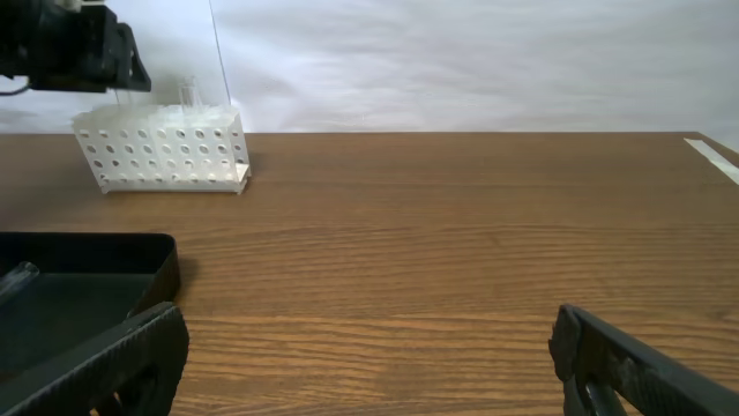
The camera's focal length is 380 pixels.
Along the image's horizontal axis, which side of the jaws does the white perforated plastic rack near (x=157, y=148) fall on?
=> left
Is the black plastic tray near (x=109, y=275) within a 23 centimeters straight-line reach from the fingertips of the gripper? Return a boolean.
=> false
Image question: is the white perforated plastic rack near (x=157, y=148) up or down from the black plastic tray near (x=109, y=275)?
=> up
